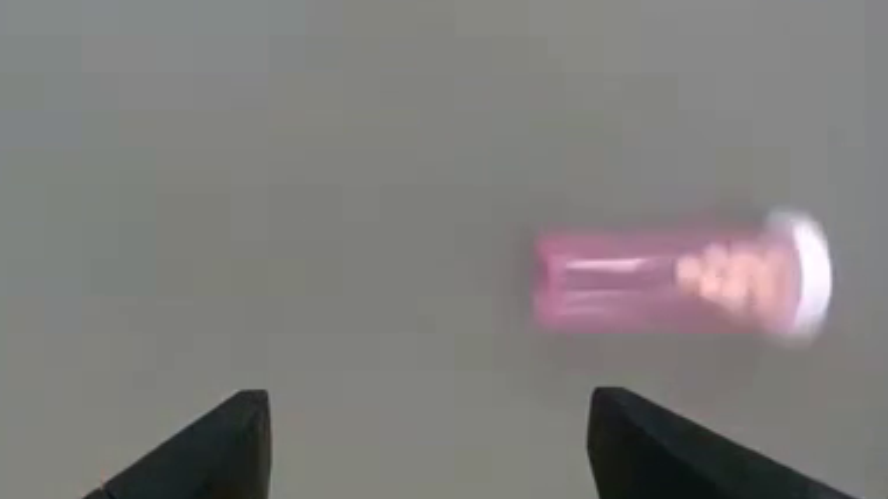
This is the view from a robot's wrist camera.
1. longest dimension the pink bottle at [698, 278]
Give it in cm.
About 6.5 centimeters.
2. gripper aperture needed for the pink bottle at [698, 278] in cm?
About 2.4 centimeters.
